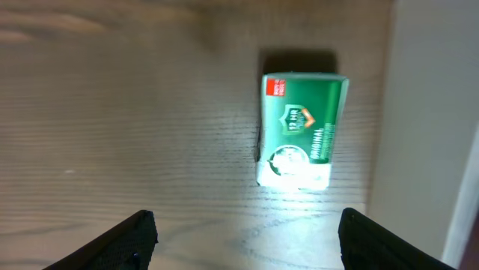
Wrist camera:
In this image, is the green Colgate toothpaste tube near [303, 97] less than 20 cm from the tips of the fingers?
yep
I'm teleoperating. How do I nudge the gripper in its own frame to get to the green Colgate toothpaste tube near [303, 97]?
right 4.2 cm, up 2.4 cm, forward 8.6 cm
